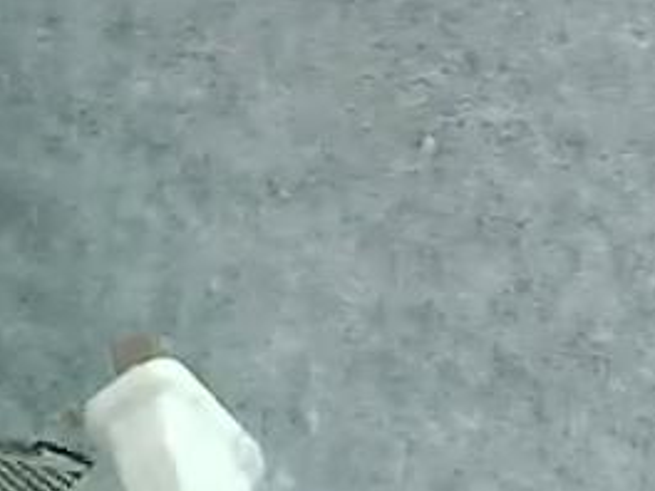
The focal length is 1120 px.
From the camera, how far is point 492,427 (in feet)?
0.930

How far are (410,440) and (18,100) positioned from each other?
0.457 feet

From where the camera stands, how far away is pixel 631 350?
29.7cm

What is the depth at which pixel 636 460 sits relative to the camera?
284 millimetres

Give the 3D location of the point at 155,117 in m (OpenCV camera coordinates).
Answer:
(-0.047, -0.034, 0.311)

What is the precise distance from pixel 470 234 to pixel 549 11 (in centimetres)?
7.9

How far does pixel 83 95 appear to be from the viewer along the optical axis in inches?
12.26

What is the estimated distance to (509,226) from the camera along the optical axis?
307 mm

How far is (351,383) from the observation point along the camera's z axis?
0.934ft

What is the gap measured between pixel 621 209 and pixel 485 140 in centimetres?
4.2

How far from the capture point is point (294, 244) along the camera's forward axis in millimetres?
299

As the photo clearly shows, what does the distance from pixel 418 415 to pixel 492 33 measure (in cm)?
11.8

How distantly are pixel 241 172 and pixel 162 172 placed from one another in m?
0.021

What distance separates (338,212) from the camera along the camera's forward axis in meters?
0.304

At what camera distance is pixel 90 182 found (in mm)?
301

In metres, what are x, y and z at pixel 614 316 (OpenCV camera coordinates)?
(0.076, 0.019, 0.300)

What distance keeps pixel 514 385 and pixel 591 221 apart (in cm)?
5.3

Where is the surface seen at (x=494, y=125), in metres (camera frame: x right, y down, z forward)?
(0.047, -0.033, 0.321)
